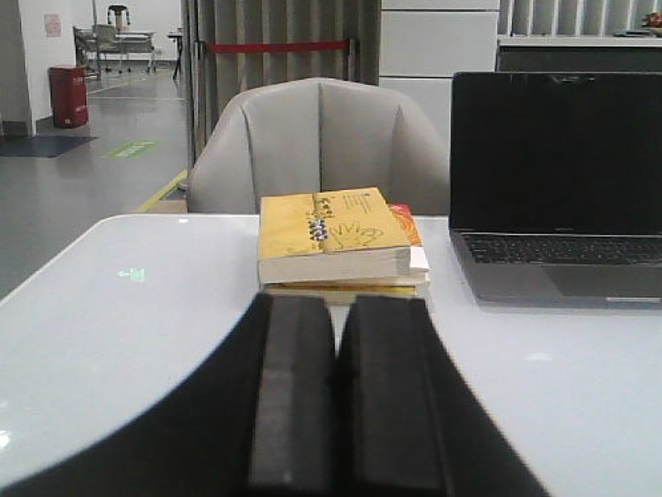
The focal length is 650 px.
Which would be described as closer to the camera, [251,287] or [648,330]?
[648,330]

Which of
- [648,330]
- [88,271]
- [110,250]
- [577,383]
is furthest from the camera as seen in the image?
[110,250]

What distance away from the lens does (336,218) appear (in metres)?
0.69

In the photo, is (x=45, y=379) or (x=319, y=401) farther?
(x=45, y=379)

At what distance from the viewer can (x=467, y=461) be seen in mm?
78

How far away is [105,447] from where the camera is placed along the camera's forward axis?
7.4 cm

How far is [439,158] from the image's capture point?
1.09m

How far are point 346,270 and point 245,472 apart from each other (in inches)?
21.24

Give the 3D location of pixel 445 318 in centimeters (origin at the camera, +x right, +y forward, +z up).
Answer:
(10.9, 62.4, -6.6)

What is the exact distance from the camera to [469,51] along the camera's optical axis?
3.01 m

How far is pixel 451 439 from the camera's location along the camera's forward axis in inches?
3.19

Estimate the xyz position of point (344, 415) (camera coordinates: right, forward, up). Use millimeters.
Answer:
(2, 87, -22)

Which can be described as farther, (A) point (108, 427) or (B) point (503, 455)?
(A) point (108, 427)

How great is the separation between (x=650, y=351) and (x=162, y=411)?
0.57m

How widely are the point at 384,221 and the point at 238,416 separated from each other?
1.958 ft

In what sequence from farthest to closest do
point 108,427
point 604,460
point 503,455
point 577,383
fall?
point 577,383 → point 108,427 → point 604,460 → point 503,455

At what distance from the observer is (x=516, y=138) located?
80.4 cm

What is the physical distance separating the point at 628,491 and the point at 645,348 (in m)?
0.19

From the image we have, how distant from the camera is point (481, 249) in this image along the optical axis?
2.521 ft

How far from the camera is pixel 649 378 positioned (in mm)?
525

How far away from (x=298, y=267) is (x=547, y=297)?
24.6 cm

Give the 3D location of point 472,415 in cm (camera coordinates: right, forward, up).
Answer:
(1.8, 8.6, -2.1)

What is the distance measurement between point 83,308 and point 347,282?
260mm
